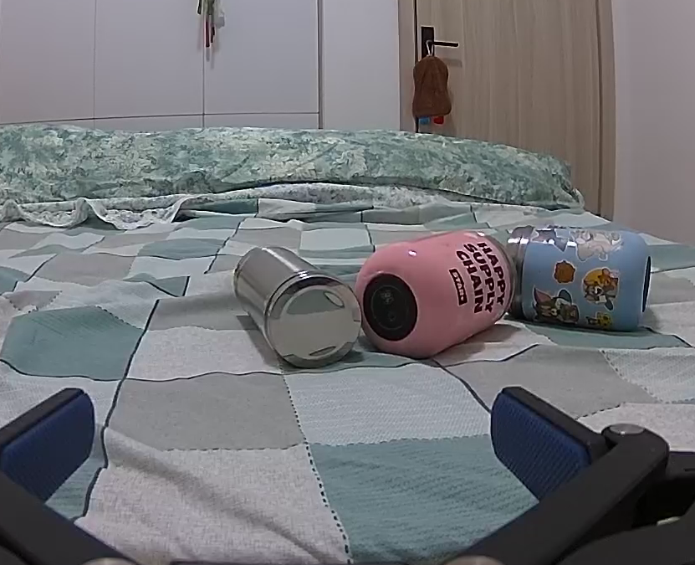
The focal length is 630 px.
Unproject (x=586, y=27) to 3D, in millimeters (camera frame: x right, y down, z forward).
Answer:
(992, -1012, 2263)

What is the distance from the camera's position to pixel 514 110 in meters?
2.302

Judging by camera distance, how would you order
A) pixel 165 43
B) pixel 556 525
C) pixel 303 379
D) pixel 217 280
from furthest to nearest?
pixel 165 43 > pixel 217 280 > pixel 303 379 > pixel 556 525

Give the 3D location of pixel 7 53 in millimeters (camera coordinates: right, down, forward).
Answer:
(-1301, -871, 2039)

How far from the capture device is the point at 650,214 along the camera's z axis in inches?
87.12

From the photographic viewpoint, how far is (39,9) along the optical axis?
2.018 meters

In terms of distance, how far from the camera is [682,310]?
47.9 cm

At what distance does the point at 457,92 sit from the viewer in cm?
226.5

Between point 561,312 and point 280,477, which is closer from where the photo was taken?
point 280,477

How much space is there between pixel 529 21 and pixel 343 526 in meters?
2.418

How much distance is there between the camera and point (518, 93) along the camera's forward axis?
7.514 ft

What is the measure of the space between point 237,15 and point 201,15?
5.36 inches

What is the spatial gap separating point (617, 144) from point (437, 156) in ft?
5.168

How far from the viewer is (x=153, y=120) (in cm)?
216.3

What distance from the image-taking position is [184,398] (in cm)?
33.3

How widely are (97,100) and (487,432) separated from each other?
220.6cm

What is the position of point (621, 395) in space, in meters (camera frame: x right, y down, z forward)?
(0.155, 0.065, 0.326)

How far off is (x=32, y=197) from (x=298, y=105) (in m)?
1.315

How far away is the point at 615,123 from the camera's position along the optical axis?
235.9 cm

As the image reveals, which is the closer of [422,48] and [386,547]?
[386,547]

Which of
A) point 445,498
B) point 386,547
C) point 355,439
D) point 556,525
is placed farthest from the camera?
point 355,439

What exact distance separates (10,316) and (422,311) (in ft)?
0.972

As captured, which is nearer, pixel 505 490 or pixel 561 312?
pixel 505 490
